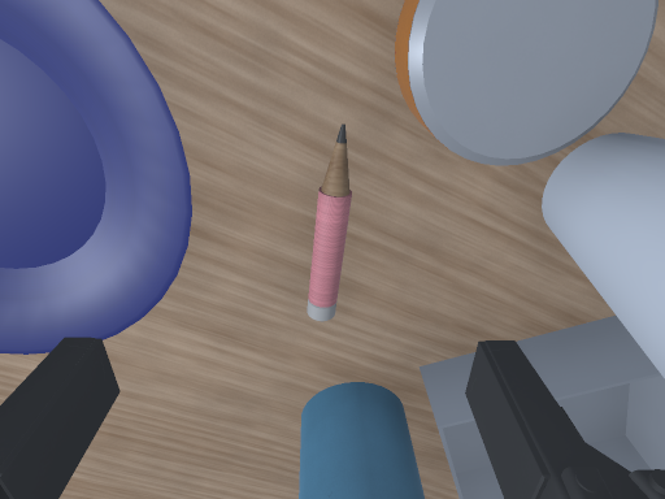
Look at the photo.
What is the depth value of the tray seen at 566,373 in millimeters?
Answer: Around 221 mm.
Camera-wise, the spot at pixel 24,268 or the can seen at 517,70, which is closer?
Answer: The can seen at 517,70.
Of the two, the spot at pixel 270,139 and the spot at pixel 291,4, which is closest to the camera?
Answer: The spot at pixel 291,4.
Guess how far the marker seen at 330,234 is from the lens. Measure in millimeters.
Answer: Around 188 mm.
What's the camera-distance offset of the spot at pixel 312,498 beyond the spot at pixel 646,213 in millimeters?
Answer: Around 77 mm.
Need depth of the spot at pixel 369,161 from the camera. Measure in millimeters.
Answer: Around 187 mm.
